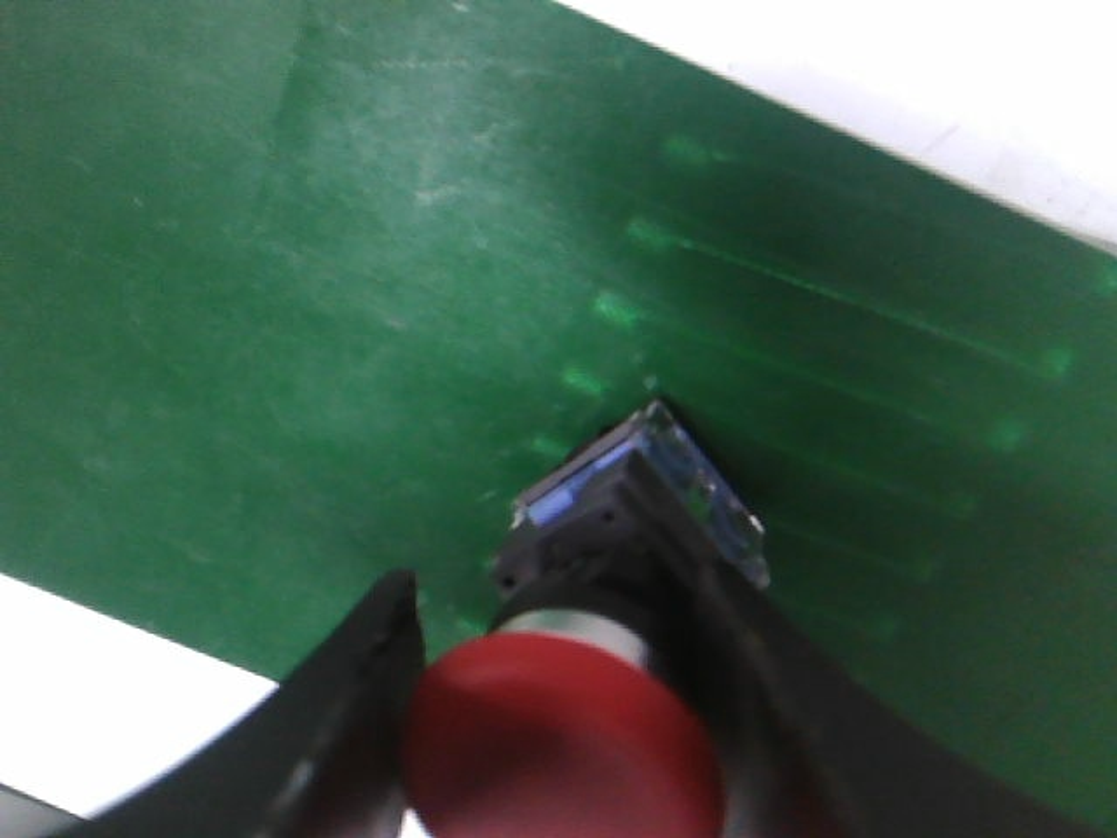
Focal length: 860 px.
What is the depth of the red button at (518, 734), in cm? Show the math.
Real size ≈ 3.1 cm
Edges: (405, 734), (705, 734)
Size in the image = 705 - 405 = 300 px
Distance = focal length · real size / size in the image = 860 · 3.1 / 300 = 8.9 cm
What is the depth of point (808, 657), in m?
0.089
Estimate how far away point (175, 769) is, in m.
0.071
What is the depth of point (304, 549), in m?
0.176
